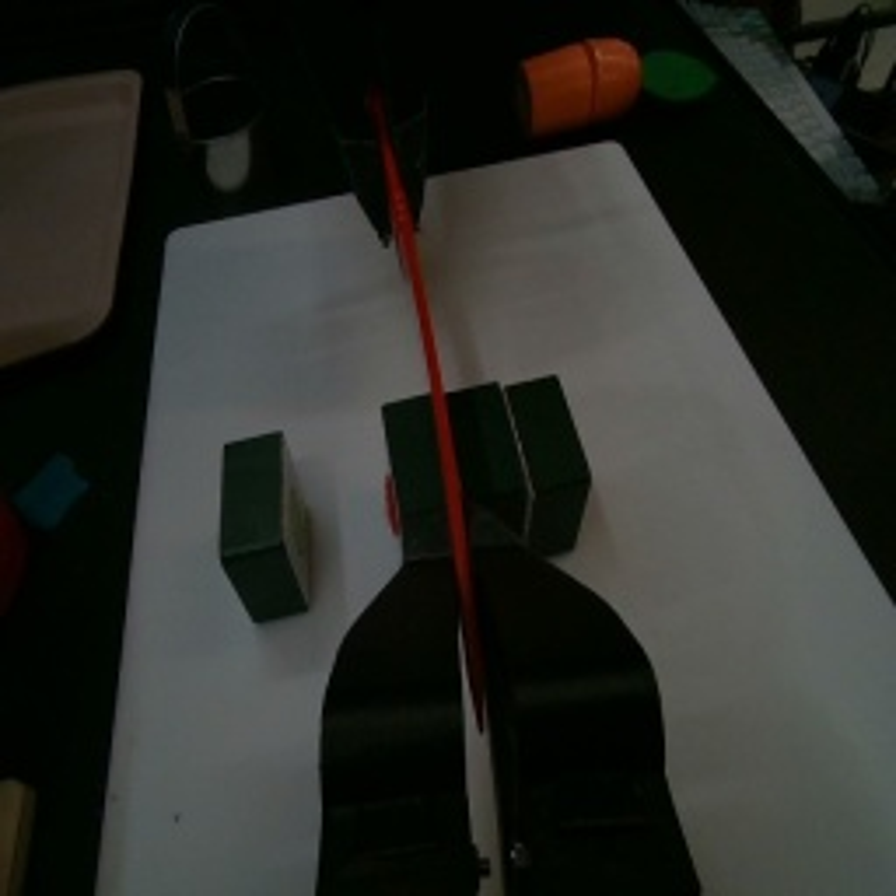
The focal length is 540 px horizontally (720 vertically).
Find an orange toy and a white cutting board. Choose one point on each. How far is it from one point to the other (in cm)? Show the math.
Orange toy: at (582, 75), depth ≈ 34.1 cm
White cutting board: at (666, 390), depth ≈ 24.9 cm
Difference across the image ≈ 15.9 cm
Depth difference = 34.1 − 24.9 = 9.2 cm
Distance = √(difference across the image² + depth difference²) = √(15.9² + 9.2²) = 18.4 cm
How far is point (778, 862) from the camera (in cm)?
15.8
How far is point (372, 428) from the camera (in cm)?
24.2
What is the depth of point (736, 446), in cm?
23.2
